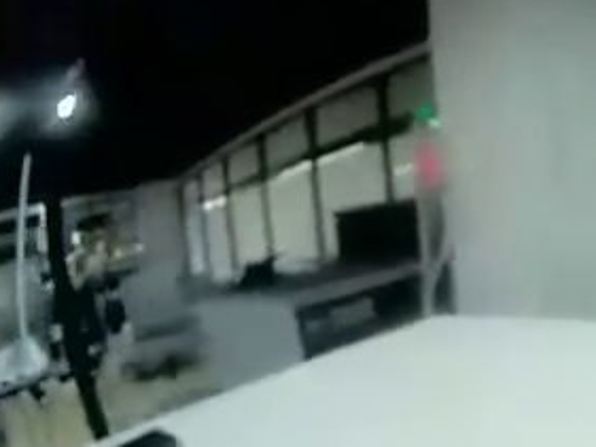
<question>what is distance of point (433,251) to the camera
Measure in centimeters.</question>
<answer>254.7 centimeters.</answer>
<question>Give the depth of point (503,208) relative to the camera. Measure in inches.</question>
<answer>91.7 inches.</answer>
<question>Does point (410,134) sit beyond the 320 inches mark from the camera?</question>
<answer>No.</answer>
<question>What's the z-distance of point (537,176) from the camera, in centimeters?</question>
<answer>219.2 centimeters.</answer>
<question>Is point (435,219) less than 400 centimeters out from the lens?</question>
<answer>Yes.</answer>
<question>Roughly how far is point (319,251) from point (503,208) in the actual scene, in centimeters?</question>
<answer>234.4 centimeters.</answer>
